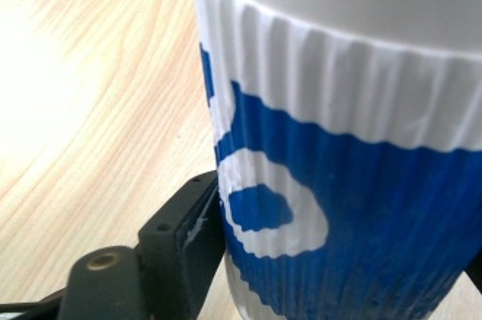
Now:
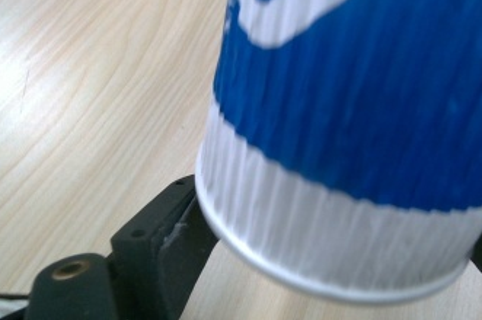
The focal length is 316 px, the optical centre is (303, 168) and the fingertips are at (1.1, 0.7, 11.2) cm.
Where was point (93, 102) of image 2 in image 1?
[92, 113]
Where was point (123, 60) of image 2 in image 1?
[118, 70]
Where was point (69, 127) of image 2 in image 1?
[69, 139]
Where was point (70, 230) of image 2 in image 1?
[76, 239]
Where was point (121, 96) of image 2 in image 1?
[118, 107]
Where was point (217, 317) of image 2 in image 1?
[216, 317]
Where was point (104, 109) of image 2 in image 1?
[102, 120]
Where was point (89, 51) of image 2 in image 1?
[86, 61]
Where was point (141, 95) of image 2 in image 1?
[138, 105]
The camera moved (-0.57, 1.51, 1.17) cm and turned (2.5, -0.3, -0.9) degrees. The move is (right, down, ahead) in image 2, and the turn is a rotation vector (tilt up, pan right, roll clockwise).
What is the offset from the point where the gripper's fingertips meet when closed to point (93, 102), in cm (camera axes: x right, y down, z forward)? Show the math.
Match in image 1: (92, 113)
Lens distortion: small
Without the rotation = (92, 113) rotated by (-2.5, 0.3, 0.9) degrees = (97, 124)
Parallax in y = 124 - 102 = 22 px
Pixels from centre = 124 - 168 = -44 px
Depth = (focal length * move down - pixels from centre * move ahead) / parallax = (316 * 1.51 - (-44) * 1.17) / 22 = (477.16 - (-51.48)) / 22 = 528.64 / 22 = 24.0 cm
Right of the camera = (x - centre x) * depth / focal length = (93 - 303) * 24.0 / 316 = -15.9 cm
Down from the camera = (y - centre y) * depth / focal length = (102 - 168) * 24.0 / 316 = -5.0 cm
Offset = (right, down, depth) - fingertips = (-15.9, -5.0, 24.0) - (1.1, 0.7, 11.2) = (-17.0, -5.7, 12.8) cm
Between the fingers? no
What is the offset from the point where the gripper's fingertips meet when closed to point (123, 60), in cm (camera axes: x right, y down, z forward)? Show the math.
Match in image 1: (118, 70)
Lens distortion: small
Without the rotation = (118, 70) rotated by (-2.5, 0.3, 0.9) degrees = (124, 82)
Parallax in y = 82 - 60 = 22 px
Pixels from centre = 82 - 168 = -86 px
Depth = (focal length * move down - pixels from centre * move ahead) / parallax = (316 * 1.51 - (-86) * 1.17) / 22 = (477.16 - (-100.62)) / 22 = 577.78 / 22 = 26.3 cm
Right of the camera ≈ -15.1 cm
Down from the camera ≈ -9.1 cm
Offset = (right, down, depth) - fingertips = (-15.1, -9.1, 26.3) - (1.1, 0.7, 11.2) = (-16.2, -9.8, 15.1) cm
Between the fingers? no
